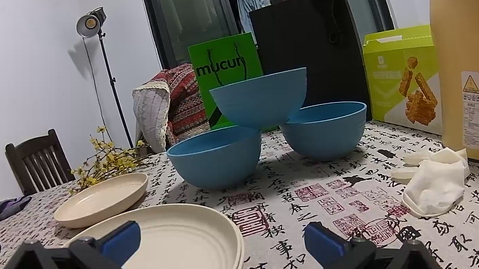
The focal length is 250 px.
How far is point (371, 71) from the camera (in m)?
0.46
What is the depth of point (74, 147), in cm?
144.3
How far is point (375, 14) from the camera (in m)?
1.93
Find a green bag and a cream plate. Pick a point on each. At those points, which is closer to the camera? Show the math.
Green bag: at (227, 60), depth ≈ 61.3 cm
Cream plate: at (100, 198), depth ≈ 47.7 cm
Depths: 47.7 < 61.3
Closer: cream plate
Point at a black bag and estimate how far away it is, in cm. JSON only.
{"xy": [310, 31], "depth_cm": 51.5}
